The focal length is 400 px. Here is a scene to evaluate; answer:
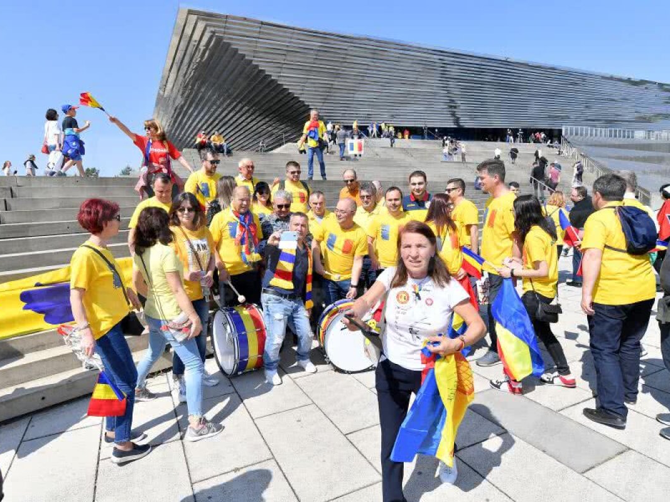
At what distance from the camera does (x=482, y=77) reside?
38317mm

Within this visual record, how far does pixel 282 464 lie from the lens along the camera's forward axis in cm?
291

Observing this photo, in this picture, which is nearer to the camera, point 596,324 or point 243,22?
point 596,324

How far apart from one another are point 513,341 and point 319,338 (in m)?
1.97

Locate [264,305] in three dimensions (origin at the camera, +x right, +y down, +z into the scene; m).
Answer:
(-0.75, 0.59, 4.22)

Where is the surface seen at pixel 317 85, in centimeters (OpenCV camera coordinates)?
(-138, -1281, 3067)

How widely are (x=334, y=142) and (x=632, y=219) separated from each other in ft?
81.2

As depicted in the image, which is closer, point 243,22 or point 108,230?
point 108,230

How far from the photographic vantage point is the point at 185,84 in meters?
30.9

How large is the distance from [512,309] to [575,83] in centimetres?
5068

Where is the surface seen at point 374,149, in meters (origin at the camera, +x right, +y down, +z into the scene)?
(2.50, -6.48, 25.22)

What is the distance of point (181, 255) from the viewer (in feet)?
12.1

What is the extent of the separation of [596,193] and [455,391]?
7.35ft

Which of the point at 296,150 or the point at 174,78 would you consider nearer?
the point at 296,150

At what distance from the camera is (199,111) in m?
34.3

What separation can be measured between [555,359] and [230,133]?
35.8m

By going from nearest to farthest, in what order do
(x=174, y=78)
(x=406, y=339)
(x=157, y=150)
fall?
(x=406, y=339), (x=157, y=150), (x=174, y=78)

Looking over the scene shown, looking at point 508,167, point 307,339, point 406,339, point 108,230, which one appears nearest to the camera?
point 406,339

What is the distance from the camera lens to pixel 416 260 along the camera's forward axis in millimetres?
2178

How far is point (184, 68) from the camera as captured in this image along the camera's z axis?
95.6 ft

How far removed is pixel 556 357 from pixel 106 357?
13.2 ft

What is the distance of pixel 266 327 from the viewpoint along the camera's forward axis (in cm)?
425

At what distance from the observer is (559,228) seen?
7.54m
